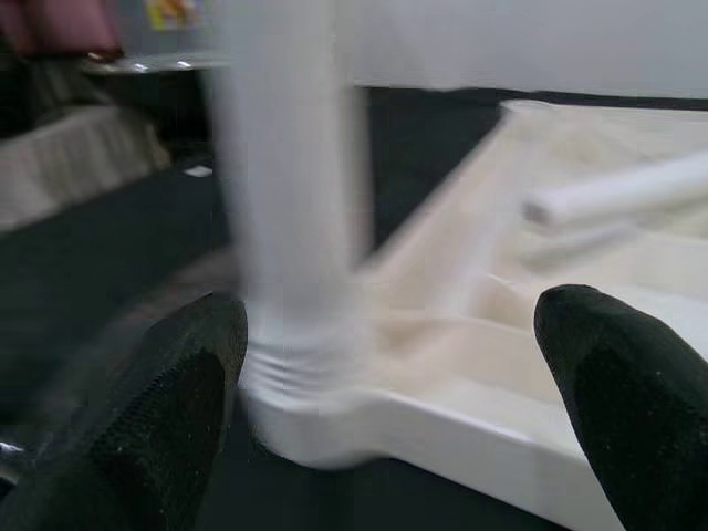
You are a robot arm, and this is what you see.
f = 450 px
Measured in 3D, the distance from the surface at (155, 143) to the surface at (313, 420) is 790mm.
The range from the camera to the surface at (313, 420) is 156mm.
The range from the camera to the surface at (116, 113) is 818mm.
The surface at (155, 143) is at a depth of 813mm.
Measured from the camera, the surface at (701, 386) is 60mm away.
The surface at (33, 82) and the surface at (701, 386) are 1117mm apart.
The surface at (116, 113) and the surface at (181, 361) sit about 900mm from each other.
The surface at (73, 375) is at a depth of 219mm.
